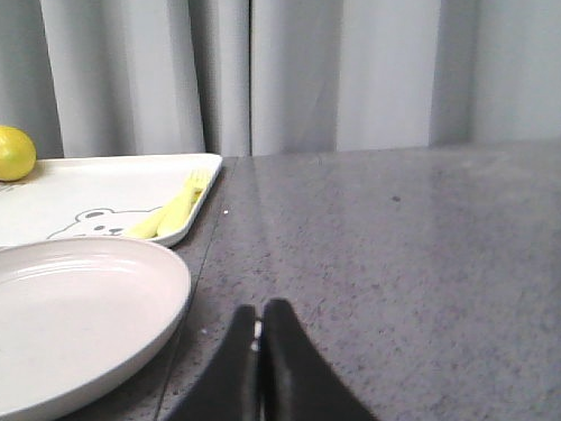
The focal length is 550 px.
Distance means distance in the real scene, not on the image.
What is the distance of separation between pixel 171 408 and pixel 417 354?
0.13 meters

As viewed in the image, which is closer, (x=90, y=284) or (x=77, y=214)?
(x=90, y=284)

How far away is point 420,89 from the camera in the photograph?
0.69 meters

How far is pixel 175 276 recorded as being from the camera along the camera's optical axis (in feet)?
1.18

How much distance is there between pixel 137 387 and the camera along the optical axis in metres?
0.29

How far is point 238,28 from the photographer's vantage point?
654mm

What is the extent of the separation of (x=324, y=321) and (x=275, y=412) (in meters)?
0.27

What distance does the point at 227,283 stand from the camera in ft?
1.29

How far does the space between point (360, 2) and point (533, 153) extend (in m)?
0.26

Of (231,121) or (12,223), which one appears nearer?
(12,223)

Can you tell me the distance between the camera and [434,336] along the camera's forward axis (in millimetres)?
320

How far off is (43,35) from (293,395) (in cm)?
73.9

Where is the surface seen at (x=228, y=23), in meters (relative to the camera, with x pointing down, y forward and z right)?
(-0.222, 0.649, -0.062)

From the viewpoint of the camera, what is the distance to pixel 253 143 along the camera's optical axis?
71.6cm

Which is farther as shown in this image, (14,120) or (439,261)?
(14,120)

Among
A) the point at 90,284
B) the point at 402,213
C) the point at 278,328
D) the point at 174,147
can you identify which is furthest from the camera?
the point at 174,147

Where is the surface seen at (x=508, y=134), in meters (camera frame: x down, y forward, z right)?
(-0.097, 0.714, 0.289)

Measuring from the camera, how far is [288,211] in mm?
518

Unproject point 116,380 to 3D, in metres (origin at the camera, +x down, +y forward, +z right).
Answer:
(0.081, 0.265, -0.079)

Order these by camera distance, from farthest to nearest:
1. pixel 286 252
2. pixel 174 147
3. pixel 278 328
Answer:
pixel 174 147, pixel 286 252, pixel 278 328

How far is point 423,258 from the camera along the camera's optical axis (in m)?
0.41

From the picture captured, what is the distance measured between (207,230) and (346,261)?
5.33 inches

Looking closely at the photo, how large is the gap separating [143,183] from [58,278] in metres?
0.23
